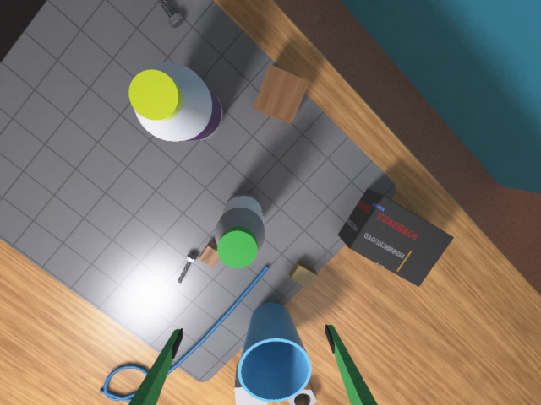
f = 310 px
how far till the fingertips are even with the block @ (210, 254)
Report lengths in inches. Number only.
7.4
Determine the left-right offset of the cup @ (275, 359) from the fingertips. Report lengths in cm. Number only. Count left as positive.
-1.9
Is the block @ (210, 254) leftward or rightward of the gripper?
left
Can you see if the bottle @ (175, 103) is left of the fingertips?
Yes.
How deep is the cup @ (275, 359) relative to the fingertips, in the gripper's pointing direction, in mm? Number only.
177
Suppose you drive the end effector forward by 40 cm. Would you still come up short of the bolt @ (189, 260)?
No.
